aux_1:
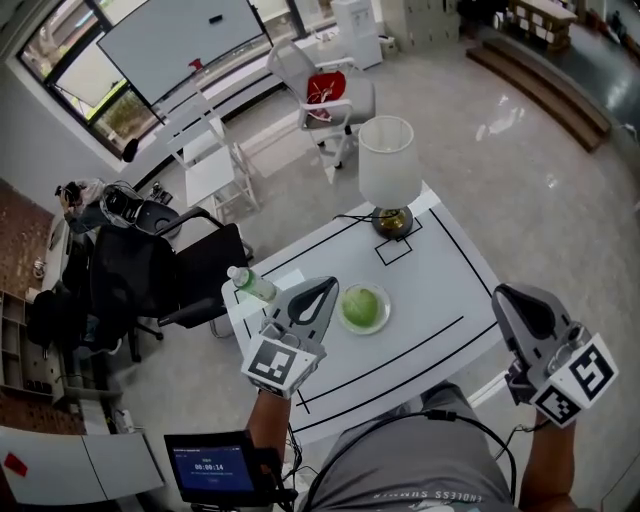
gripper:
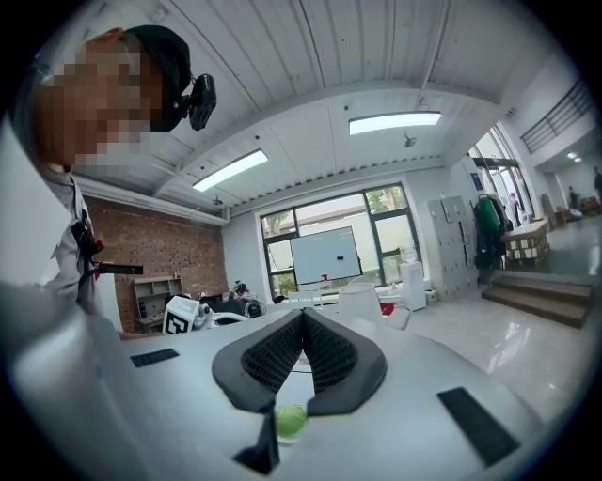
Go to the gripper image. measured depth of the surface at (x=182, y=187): 6.8 feet
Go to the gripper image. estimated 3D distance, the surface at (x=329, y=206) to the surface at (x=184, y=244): 10.8 feet
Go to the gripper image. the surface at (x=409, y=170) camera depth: 8.0 feet
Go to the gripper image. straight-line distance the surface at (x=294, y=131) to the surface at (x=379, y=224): 7.9 feet
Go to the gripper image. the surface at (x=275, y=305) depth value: 10.3 feet
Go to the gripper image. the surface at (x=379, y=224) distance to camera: 9.3 feet
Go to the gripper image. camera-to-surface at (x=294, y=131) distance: 5.1 feet
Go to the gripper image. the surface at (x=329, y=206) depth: 10.5 feet
